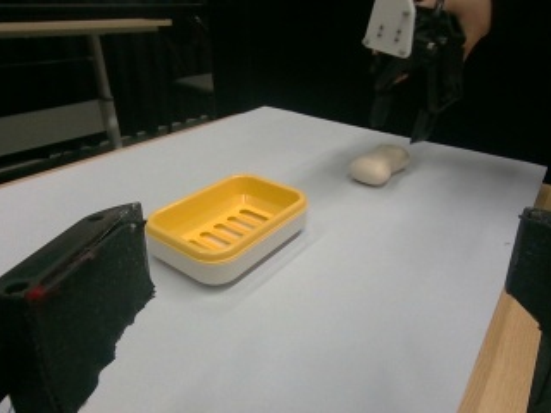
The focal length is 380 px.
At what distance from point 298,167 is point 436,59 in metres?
0.209

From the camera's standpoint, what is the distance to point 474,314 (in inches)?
10.41

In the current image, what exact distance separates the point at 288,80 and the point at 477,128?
0.533 metres

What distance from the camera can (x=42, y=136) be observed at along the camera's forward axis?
1768 millimetres

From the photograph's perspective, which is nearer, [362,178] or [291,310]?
[291,310]

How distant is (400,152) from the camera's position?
0.464 m

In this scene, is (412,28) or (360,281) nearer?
(360,281)

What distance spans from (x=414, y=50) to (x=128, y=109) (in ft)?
7.132

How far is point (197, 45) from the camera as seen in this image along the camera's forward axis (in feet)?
7.637

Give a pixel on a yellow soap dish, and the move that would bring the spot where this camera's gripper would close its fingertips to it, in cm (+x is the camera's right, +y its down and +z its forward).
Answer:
(228, 226), offset (-5.9, 1.1, 24.0)

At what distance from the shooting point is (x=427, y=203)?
412 millimetres

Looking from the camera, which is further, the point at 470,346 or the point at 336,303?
the point at 336,303

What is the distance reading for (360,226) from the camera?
37.2 cm

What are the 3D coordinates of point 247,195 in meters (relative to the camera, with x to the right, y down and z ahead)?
(-0.029, -0.012, 0.389)

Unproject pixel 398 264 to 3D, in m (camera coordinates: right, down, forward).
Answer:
(0.106, 0.050, 0.317)

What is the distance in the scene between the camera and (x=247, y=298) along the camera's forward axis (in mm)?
282

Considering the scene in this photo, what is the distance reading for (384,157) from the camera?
1.460 feet

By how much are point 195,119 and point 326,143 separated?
208.0 cm
